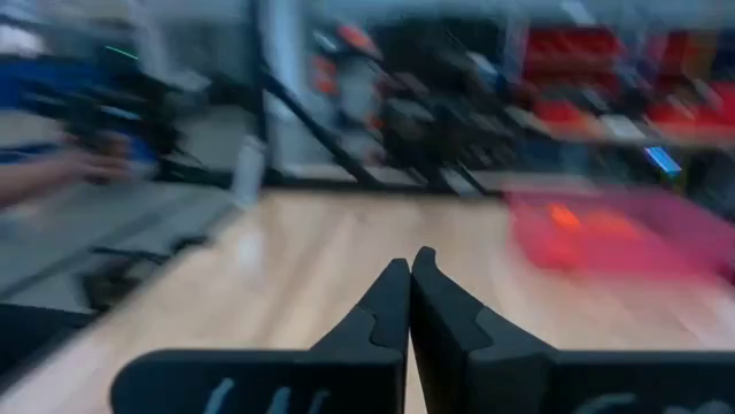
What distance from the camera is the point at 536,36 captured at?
3.314 m

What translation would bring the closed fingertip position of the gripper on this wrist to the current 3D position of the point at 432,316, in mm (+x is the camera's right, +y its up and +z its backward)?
(2, -3, 33)

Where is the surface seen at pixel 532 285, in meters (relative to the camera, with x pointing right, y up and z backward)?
(0.195, -0.092, -0.446)

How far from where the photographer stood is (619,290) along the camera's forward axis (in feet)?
1.448

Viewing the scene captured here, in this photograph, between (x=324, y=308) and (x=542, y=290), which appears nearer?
(x=324, y=308)

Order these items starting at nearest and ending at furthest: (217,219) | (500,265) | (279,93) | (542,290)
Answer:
(542,290), (500,265), (217,219), (279,93)

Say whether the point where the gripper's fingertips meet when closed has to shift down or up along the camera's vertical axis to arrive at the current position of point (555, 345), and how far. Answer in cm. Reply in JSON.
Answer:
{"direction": "down", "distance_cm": 10.9}

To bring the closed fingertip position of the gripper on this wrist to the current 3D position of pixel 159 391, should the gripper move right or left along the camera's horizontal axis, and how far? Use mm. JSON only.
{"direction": "left", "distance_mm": 31}

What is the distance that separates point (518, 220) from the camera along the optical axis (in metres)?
0.570

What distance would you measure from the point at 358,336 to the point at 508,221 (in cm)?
61.8

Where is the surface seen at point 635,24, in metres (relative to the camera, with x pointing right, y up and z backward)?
(2.225, 1.543, -3.084)

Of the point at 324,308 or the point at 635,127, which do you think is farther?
the point at 635,127

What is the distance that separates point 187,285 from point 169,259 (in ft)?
0.261

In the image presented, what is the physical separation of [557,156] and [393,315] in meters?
3.138

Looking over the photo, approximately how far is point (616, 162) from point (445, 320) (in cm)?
419.9

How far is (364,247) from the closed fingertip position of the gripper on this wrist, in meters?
0.420

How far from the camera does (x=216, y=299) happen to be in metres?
0.398

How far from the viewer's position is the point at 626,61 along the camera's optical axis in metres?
3.181

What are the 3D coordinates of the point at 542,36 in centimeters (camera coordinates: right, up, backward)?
(154.6, 154.7, -330.6)

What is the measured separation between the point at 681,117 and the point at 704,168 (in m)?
1.051

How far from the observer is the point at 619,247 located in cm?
45.0

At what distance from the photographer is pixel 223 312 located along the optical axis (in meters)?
0.379

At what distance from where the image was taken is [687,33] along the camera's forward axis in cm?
286.0

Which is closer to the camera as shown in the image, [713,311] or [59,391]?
[59,391]

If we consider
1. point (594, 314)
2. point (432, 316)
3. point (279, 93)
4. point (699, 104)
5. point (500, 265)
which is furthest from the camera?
point (699, 104)

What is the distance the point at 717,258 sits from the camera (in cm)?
44.0

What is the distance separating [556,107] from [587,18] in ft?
4.475
